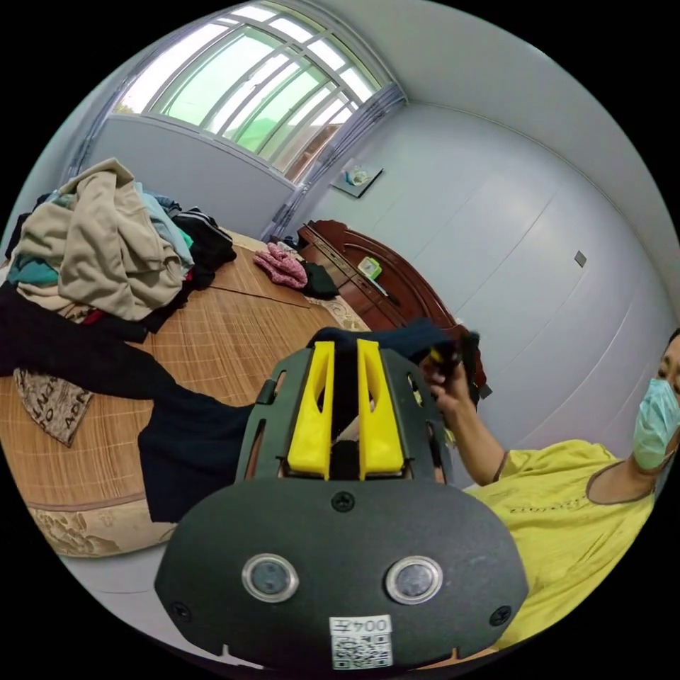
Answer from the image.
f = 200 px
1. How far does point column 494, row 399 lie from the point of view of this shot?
154.3 centimetres
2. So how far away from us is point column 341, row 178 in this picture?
243.0 centimetres
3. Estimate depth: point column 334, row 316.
183.1 centimetres
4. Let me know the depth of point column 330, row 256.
223.1 centimetres
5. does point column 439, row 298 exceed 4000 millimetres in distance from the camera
No
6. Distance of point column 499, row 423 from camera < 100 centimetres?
No
